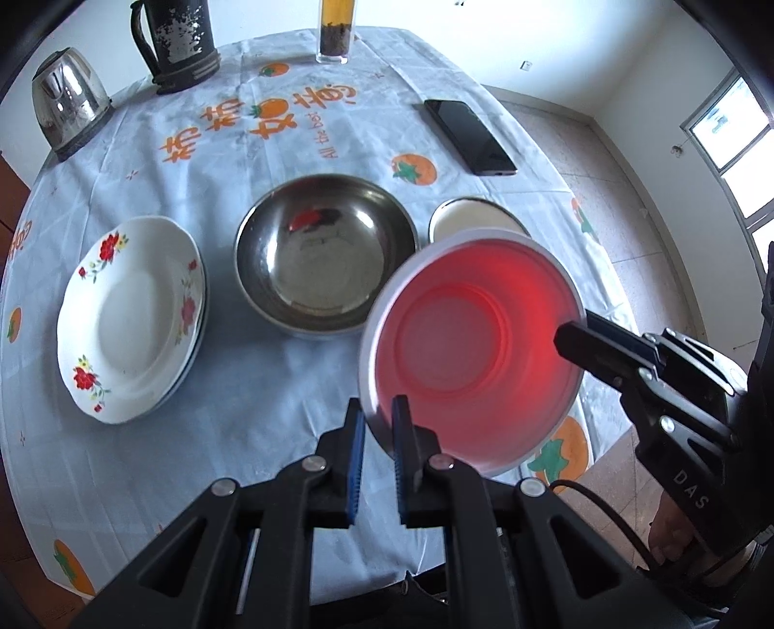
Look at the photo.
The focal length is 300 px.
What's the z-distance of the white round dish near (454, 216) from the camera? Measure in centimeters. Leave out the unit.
24.0
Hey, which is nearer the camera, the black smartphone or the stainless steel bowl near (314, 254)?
stainless steel bowl
